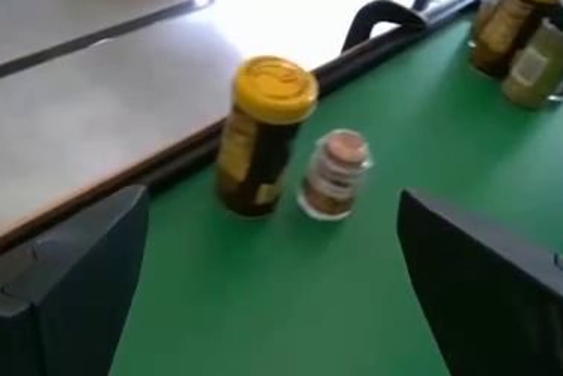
Input: Turn this photo upside down. Is the small tan-lidded jar seen at (340,163) then to the left or right of the gripper?
Output: left
Input: If the robot must leave behind whichever item appears nearer the bottom of the photo, which of the yellow-lidded spice jar seen at (274,85) or the small tan-lidded jar seen at (340,163) does it take?
Output: the yellow-lidded spice jar
